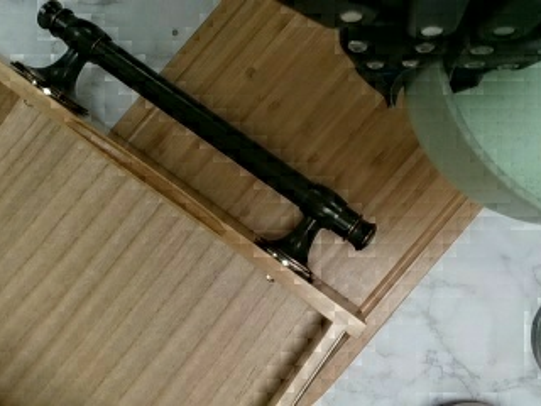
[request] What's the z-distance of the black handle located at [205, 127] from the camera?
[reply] Somewhere near 398 millimeters.
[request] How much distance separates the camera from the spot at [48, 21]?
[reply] It's about 420 millimeters away.
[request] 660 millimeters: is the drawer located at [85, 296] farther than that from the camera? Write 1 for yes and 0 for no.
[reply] 0
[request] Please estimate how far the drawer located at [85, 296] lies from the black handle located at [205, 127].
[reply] Roughly 187 millimeters in a straight line.
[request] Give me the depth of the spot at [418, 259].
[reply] 438 millimeters or so.
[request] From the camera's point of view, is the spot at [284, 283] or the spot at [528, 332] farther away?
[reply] The spot at [528, 332].
